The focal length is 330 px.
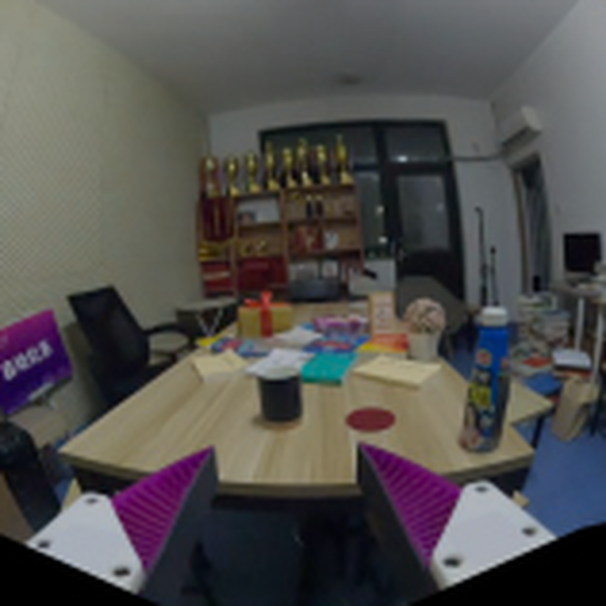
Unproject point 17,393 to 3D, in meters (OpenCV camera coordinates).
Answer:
(-1.428, 0.432, 1.162)

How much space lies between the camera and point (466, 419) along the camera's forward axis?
44.6 cm

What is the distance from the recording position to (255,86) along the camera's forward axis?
122.85 inches

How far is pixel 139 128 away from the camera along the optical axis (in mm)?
2388

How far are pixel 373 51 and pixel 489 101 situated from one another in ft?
6.59

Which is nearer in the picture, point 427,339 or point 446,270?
point 427,339

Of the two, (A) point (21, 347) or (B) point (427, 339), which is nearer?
(B) point (427, 339)

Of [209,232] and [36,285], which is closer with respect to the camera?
[36,285]

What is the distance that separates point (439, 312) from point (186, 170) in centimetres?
330.5

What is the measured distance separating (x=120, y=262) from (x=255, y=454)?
2.31m

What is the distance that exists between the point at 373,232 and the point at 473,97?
7.891ft

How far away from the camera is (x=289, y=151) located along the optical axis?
3.52 metres

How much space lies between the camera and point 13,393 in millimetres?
1133

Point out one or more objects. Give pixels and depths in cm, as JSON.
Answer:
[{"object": "tall bottle", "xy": [481, 396], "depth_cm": 41.9}, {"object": "dark cup", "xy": [278, 393], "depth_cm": 57.0}]

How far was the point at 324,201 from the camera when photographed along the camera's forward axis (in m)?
3.60

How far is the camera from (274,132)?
3762 millimetres

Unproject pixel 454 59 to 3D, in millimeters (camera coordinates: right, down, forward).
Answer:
(1600, -2540, 2457)

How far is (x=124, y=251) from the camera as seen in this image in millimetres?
2355
